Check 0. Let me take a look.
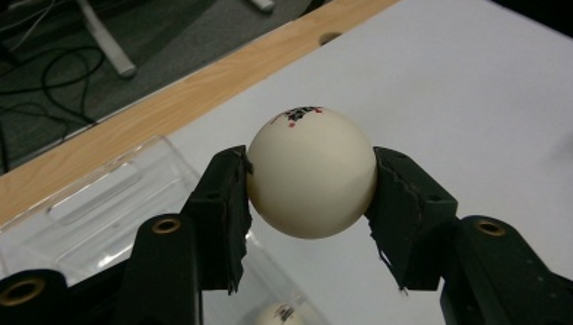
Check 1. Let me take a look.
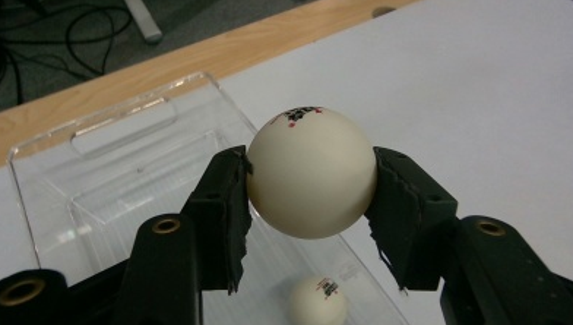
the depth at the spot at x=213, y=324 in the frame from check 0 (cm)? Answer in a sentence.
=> Its depth is about 27.7 cm.
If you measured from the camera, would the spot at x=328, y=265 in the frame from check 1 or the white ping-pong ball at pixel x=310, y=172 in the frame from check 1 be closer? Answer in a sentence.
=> The white ping-pong ball at pixel x=310, y=172 in the frame from check 1 is the nearer one.
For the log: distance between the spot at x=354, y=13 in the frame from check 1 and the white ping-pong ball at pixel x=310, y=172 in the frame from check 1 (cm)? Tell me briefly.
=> roughly 46.2 cm
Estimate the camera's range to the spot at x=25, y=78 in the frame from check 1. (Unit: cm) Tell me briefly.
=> 118.1 cm from the camera.
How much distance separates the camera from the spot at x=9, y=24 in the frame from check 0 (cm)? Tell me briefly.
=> Estimated at 150.2 cm.
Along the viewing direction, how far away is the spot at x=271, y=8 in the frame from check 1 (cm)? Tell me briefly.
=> Around 147.9 cm.
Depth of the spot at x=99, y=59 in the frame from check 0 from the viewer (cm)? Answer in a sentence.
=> The camera is 140.4 cm from the spot at x=99, y=59 in the frame from check 0.
